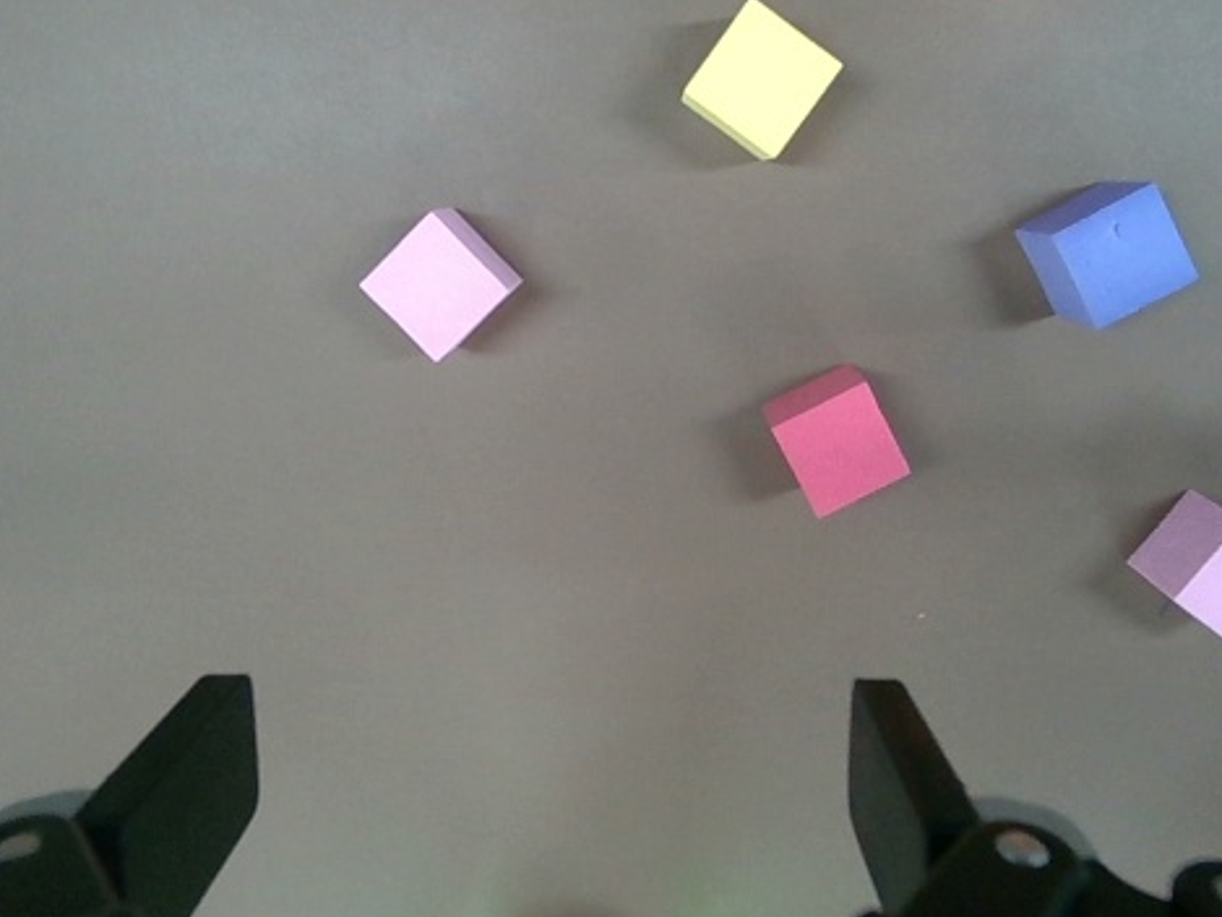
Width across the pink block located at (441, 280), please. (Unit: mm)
66mm
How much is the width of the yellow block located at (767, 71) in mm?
59mm
